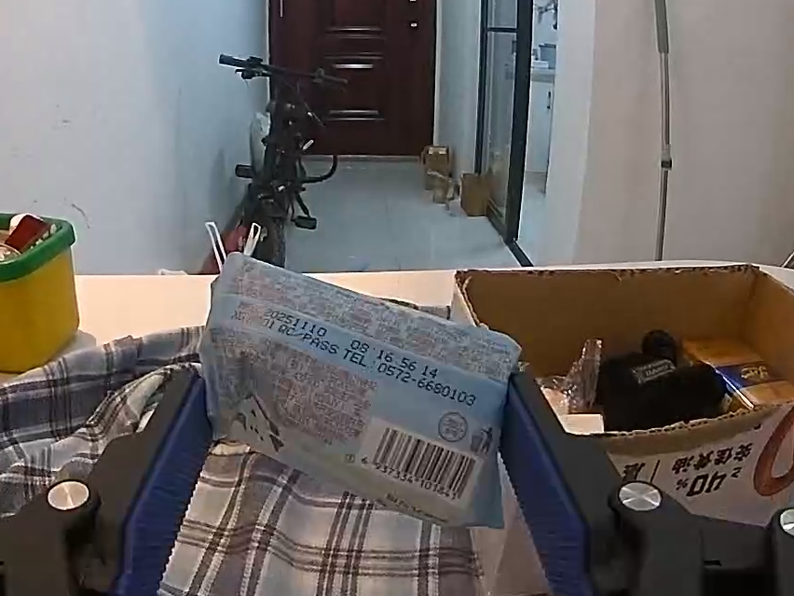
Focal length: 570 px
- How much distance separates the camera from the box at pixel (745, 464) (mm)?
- The box at pixel (745, 464) sits about 181 millimetres away.
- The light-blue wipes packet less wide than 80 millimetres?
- Yes
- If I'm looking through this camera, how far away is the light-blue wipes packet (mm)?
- The depth is 107 millimetres.
